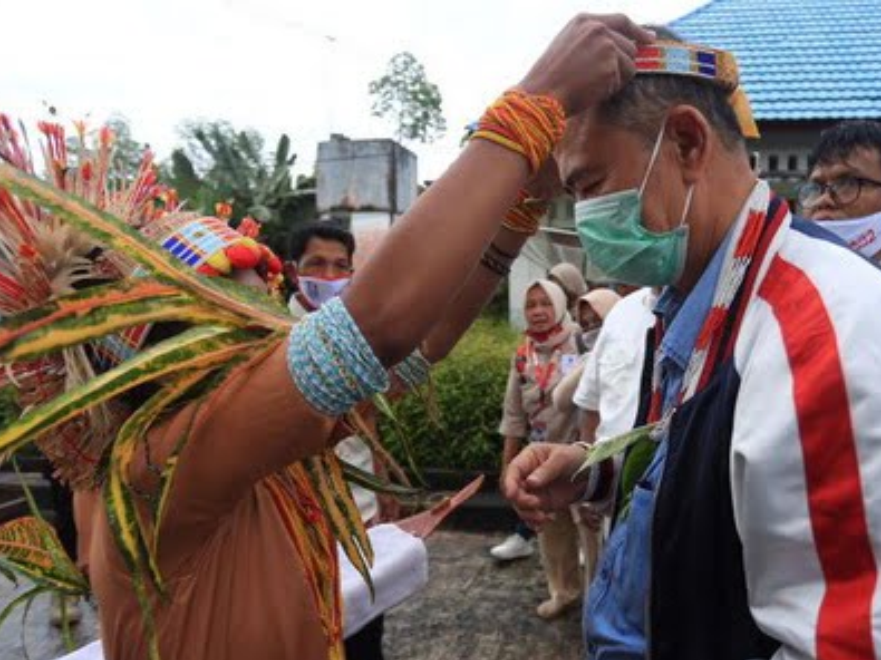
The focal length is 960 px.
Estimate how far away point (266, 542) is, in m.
1.114
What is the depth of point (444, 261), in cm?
82.8
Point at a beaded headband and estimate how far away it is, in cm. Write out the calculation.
Location: (701, 70)
Endpoints: (643, 45), (757, 123)
Apparent size = √((757 - 643)² + (123 - 45)²) = 138 px
Physical size ≈ 15.0 cm
Depth = focal length × physical size / apparent size = 960 × 15.0 / 138 = 104.3 cm
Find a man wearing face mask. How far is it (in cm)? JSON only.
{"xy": [873, 224], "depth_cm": 191.4}
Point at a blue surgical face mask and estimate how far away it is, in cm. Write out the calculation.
Location: (632, 237)
Endpoints: (596, 197), (674, 279)
Apparent size = √((674 - 596)² + (279 - 197)²) = 113 px
Physical size ≈ 12.9 cm
Depth = focal length × physical size / apparent size = 960 × 12.9 / 113 = 109.6 cm
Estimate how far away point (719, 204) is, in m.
1.066
